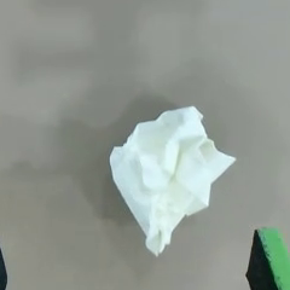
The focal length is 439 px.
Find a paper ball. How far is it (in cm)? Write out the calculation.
Position in the image: (173, 168)
Edges: (130, 208), (206, 132)
Apparent size = sqrt((206 - 130)^2 + (208 - 132)^2) = 107 px
Real size ≈ 4.6 cm
Distance = focal length * real size / apparent size = 439 * 4.6 / 107 = 18.9 cm
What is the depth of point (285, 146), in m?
0.213
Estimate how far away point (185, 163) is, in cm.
18.8
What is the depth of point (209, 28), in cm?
20.2
